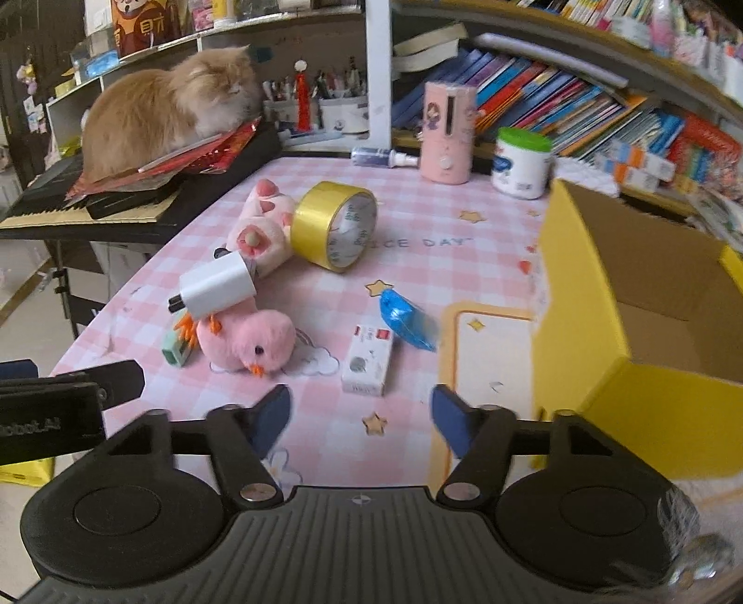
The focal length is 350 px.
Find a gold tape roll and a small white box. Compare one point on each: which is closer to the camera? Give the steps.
Gold tape roll: pixel (335, 224), depth ≈ 32.3 cm
Small white box: pixel (368, 360), depth ≈ 25.1 cm
Depths: 25.1 < 32.3
Closer: small white box
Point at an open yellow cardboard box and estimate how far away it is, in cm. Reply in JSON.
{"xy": [617, 395], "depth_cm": 12.8}
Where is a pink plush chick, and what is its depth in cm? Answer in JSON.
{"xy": [251, 342], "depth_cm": 23.6}
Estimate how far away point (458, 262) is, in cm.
36.5
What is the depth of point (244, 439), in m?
0.076
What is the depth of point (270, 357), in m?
0.242
